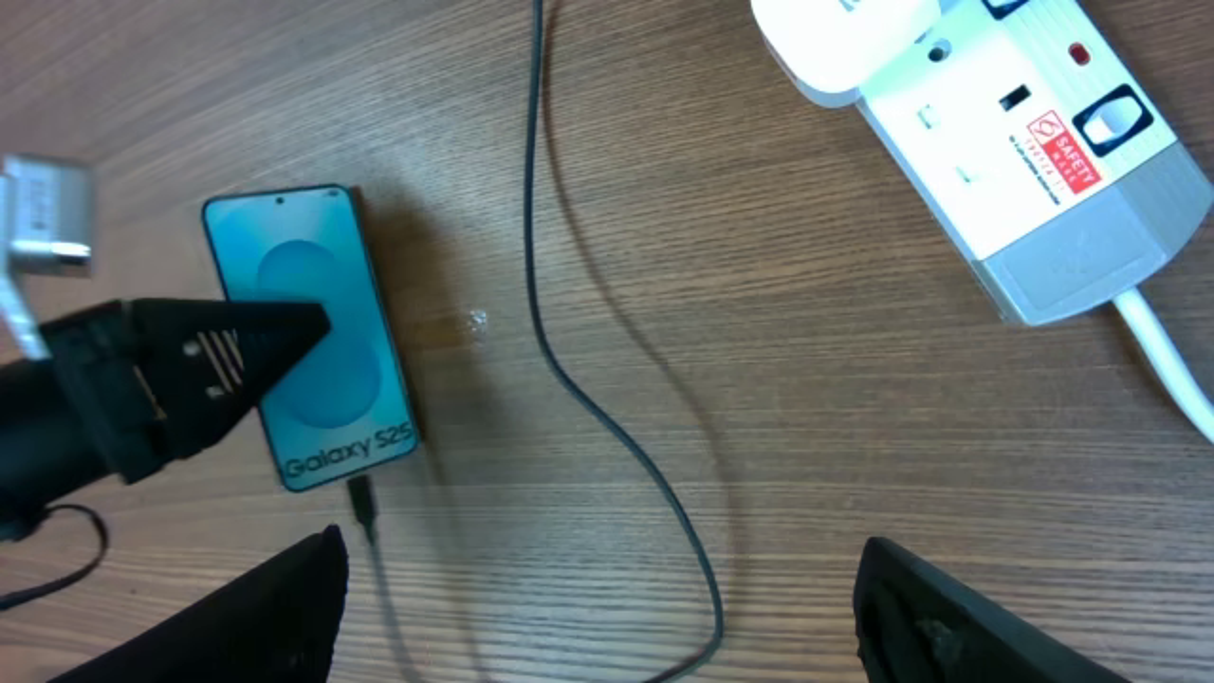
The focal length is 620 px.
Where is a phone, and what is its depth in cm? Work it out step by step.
Pixel: (285, 236)
Edges: (272, 191), (353, 472)
Size in pixels = sqrt((353 - 272)^2 + (472 - 191)^2) = 292 px
Physical size: about 14.6 cm
Depth = focal length * physical size / size in pixels = 620 * 14.6 / 292 = 31.0 cm
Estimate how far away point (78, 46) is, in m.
0.37
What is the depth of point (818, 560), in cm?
27.0
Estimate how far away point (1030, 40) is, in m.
0.19
